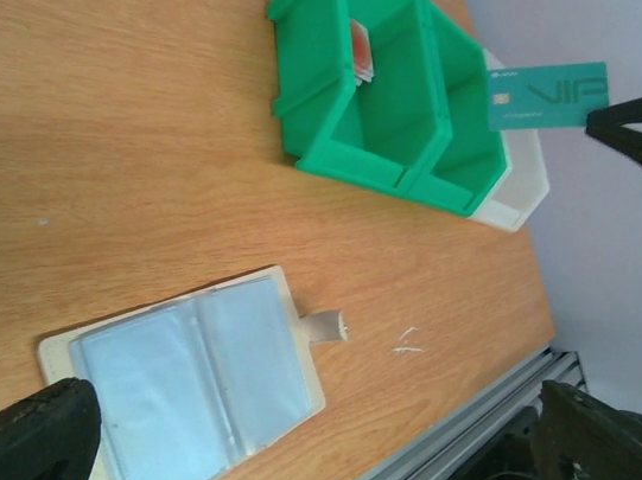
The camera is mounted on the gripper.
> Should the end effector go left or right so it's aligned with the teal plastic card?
Right.
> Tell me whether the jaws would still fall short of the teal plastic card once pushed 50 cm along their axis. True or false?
False.
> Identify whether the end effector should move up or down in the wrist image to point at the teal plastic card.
Up.
